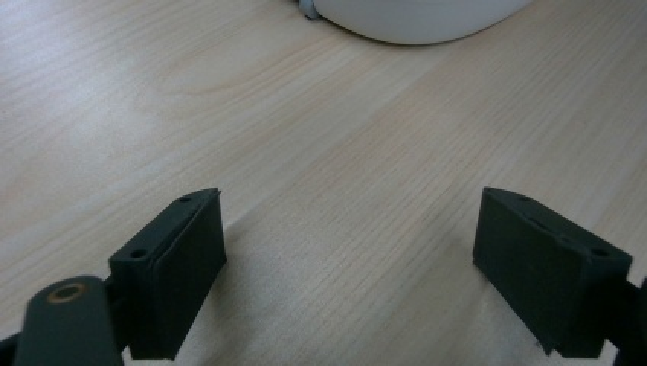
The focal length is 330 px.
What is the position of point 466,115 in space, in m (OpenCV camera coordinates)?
(0.058, -0.028, 0.135)

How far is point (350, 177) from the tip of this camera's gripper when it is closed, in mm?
11

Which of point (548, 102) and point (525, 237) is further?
point (548, 102)

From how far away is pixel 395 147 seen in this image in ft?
0.42

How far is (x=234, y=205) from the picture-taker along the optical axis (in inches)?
4.50

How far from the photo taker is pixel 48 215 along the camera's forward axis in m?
0.11

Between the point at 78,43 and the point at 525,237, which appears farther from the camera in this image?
the point at 78,43

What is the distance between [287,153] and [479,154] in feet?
0.24

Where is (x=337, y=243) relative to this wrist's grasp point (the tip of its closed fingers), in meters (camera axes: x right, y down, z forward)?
(-0.005, 0.012, -0.005)

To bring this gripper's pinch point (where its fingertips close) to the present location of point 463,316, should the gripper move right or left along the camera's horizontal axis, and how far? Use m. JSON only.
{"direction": "right", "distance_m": 0.032}

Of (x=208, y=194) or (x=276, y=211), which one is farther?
(x=276, y=211)

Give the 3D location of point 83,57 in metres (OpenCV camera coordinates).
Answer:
(-0.108, -0.057, 0.148)

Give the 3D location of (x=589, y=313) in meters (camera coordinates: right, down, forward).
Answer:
(0.050, 0.024, 0.061)

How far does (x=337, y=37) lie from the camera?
0.515 feet

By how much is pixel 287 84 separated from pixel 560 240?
113 mm

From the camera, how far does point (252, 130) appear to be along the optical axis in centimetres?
13.0

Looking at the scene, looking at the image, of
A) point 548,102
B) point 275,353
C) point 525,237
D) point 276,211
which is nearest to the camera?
point 525,237

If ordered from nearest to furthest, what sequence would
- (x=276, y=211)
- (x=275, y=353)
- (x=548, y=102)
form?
(x=275, y=353) < (x=276, y=211) < (x=548, y=102)

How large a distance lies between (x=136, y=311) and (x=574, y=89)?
178 millimetres

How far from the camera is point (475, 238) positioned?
0.330 feet

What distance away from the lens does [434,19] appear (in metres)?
0.14

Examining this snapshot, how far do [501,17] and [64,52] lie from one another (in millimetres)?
200

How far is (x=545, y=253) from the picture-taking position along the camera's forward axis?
67 millimetres

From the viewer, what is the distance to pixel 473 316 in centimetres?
9.8

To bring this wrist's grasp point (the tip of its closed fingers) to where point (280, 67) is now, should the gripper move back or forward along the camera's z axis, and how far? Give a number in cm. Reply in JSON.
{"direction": "forward", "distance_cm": 3.3}

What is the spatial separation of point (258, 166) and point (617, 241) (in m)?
0.12
